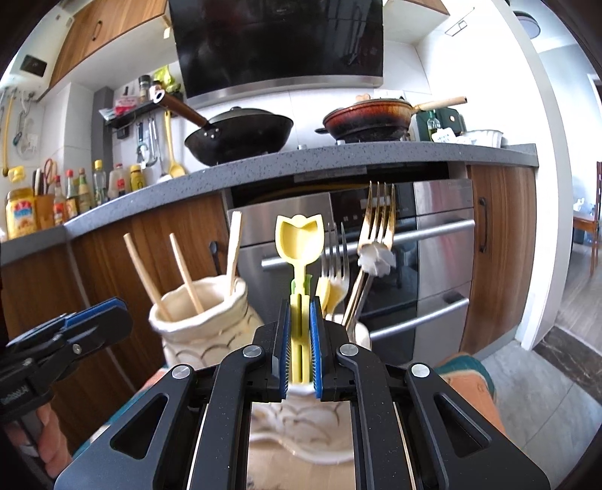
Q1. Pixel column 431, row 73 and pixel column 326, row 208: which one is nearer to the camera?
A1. pixel column 326, row 208

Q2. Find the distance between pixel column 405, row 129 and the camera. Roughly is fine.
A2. 64 cm

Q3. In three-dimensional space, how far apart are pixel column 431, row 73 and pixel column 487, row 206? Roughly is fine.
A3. 94 cm

